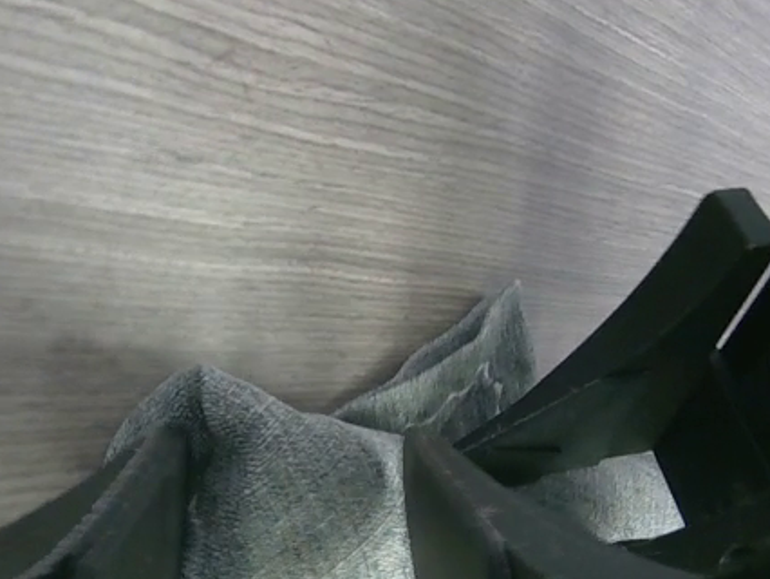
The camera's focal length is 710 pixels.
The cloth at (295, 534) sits 163 mm from the camera.
